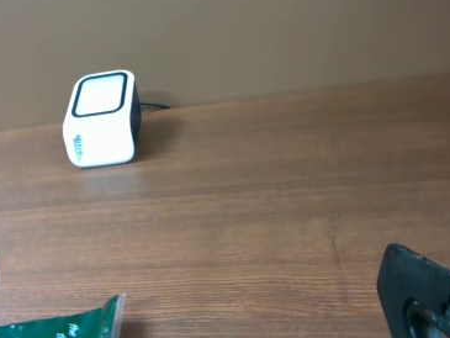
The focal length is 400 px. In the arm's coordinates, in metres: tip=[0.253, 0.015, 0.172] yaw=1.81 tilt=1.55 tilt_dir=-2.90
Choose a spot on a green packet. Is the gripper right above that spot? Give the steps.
Green packet: at (98, 320)
Where the gripper would land: below the picture
Offset right in the picture ≈ -0.095 m
Offset up in the picture ≈ 0.125 m
Picture right, in the arm's axes = (cos(yaw), sin(yaw)) = (cos(1.81), sin(1.81)) = (-0.237, 0.972)
Picture up, in the arm's axes = (-sin(yaw), cos(yaw)) = (-0.972, -0.237)
Move = offset right × picture right + offset up × picture up = -0.095 × (-0.237, 0.972) + 0.125 × (-0.972, -0.237) = (-0.099, -0.122) m
New position = tip + move = (0.253, 0.015) + (-0.099, -0.122) = (0.154, -0.107) m
Length of the move = √((-0.099)² + (-0.122)²) = 0.157 m
Lined up (within 0.02 m)? 0.157 ≥ 0.02, so no
